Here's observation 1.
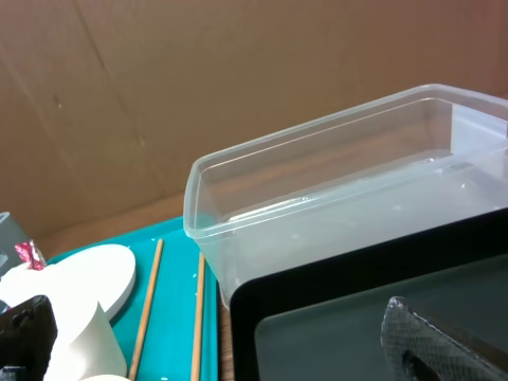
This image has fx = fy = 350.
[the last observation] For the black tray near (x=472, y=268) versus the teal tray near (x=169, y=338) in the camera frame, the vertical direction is up.
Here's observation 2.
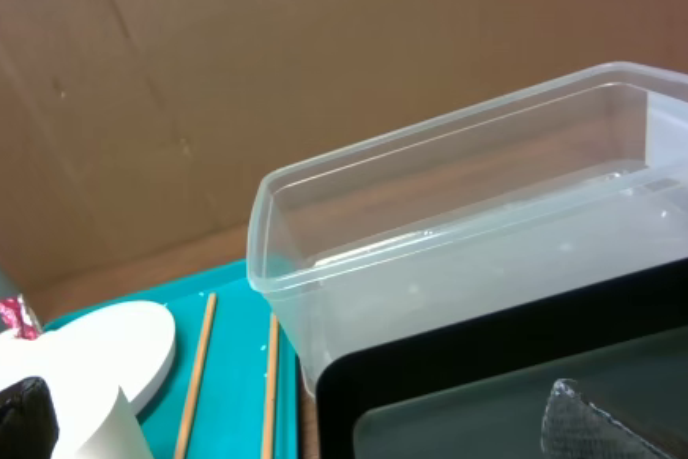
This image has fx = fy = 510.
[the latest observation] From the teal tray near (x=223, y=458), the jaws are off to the right as seen in the photo.
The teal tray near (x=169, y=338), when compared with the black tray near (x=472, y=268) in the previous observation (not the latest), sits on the left.
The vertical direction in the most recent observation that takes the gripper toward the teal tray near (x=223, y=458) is down.
